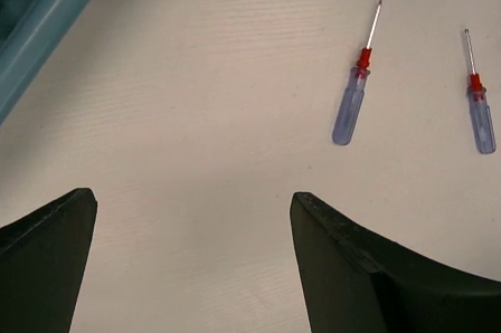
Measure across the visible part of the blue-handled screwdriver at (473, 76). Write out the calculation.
True size ≈ 12.5 cm
Endpoints: (465, 29), (487, 153)
Size in the image = √((487 − 465)² + (153 − 29)²) = 126 px
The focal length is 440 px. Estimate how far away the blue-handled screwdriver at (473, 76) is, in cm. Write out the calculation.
Depth = focal length × true size / size in the image = 440 × 12.5 / 126 = 43.7 cm
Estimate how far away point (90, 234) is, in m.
0.146
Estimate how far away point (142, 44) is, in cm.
33.5
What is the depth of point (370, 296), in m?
0.080
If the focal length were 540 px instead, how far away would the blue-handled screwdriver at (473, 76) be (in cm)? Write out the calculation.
Depth = focal length × true size / size in the image = 540 × 12.5 / 126 = 53.6 cm
